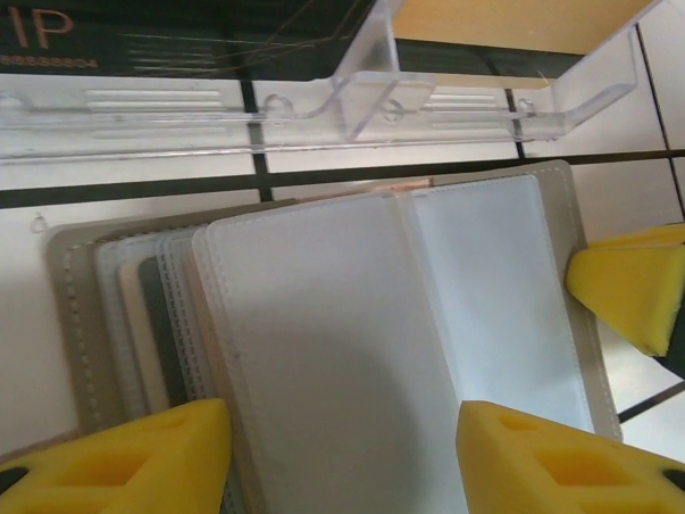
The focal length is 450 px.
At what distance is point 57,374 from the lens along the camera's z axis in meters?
0.092

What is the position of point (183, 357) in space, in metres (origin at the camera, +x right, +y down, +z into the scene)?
(-0.036, 0.023, 0.101)

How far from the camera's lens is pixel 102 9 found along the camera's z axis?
0.086 meters

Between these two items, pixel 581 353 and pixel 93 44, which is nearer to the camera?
pixel 93 44

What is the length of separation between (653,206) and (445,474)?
16.0 centimetres

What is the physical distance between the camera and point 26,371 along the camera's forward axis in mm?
89

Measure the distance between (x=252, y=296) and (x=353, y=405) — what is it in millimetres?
35

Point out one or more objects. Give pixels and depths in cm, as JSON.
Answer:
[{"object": "black card marked VIP", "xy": [113, 26], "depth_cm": 9.0}, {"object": "tan card", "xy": [511, 10], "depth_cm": 12.1}]

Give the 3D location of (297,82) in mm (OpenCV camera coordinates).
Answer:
(-13, -49, 126)

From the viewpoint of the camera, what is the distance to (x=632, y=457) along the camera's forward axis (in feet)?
0.223

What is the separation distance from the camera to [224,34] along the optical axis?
101 millimetres

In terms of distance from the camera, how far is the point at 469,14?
0.387 ft

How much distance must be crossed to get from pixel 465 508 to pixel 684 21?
26.8 centimetres

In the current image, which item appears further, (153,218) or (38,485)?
(153,218)

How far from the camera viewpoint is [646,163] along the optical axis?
201 mm

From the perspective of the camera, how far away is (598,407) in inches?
6.28

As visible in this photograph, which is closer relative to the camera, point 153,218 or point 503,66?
point 153,218
